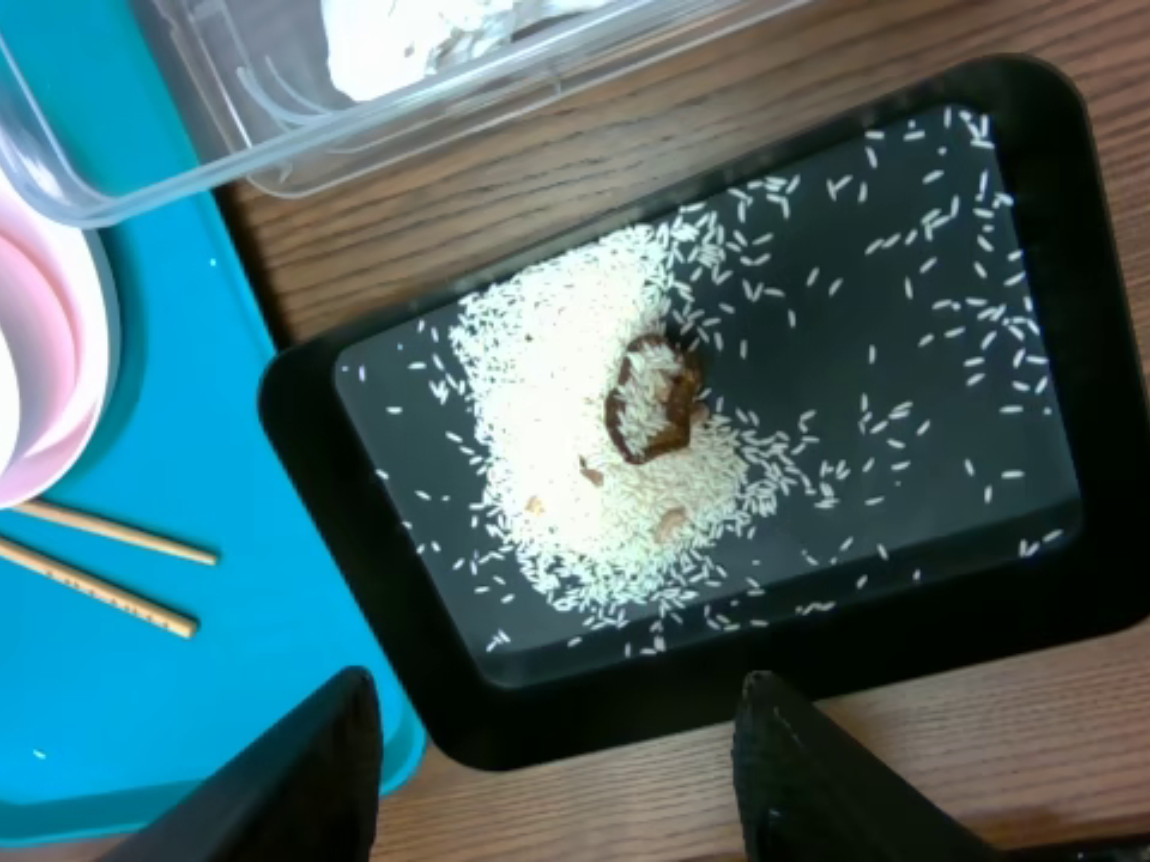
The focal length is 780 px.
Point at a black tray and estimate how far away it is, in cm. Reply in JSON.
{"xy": [547, 697], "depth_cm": 33.5}
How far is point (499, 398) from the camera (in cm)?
30.0
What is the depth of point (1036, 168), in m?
0.237
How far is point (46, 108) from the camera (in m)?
0.291
